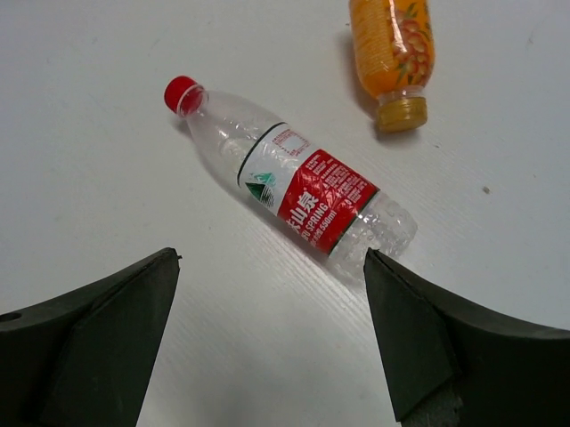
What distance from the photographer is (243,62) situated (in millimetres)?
343

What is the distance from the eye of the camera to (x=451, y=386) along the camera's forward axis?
72mm

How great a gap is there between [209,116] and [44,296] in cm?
20.9

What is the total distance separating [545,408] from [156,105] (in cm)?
35.6

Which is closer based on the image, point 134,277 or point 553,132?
point 134,277

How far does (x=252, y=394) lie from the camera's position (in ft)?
0.87

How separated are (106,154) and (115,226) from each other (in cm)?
7.2

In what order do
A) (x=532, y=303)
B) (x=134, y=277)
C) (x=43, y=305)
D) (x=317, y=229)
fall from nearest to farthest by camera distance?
(x=43, y=305) < (x=134, y=277) < (x=317, y=229) < (x=532, y=303)

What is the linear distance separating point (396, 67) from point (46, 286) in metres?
0.34

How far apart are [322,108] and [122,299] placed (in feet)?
0.89

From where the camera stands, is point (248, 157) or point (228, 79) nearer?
point (248, 157)

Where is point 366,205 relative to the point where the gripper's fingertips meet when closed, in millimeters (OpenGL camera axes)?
(61, 26, -87)

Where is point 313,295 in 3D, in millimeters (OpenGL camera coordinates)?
(23, -62, -283)

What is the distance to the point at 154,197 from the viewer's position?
1.022 feet

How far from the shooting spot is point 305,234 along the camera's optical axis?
0.25 m

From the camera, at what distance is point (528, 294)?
10.76 inches

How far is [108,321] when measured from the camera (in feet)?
0.30

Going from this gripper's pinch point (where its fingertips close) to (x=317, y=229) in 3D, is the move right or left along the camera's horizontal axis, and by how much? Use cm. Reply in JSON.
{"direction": "right", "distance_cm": 2.9}

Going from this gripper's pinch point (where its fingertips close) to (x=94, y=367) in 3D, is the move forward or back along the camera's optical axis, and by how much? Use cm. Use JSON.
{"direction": "back", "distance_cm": 6.3}

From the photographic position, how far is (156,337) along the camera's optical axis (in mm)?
126

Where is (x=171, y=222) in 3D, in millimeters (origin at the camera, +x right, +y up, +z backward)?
(-100, -4, -305)

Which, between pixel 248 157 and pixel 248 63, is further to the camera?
pixel 248 63

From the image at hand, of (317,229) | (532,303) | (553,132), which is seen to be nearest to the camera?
(317,229)

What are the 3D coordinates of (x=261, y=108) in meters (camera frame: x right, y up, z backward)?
(-0.019, 0.088, -0.275)

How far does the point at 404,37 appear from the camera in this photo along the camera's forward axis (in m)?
0.27

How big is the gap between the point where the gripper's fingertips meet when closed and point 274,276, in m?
0.14

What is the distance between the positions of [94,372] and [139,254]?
0.744ft
